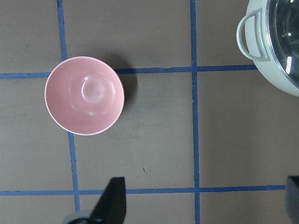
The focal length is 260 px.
**Question:** What distance along the pointing axis separates the jaws from the pot at pixel (268, 73) (cm)? A rough figure will do. Write numbers in words.
**Answer:** twenty-six centimetres

**Question:** pointing at the pot at pixel (268, 73): required horizontal and vertical move
[cm] A rough figure will do. Write numbers in words.
**Answer:** twelve centimetres right and five centimetres up

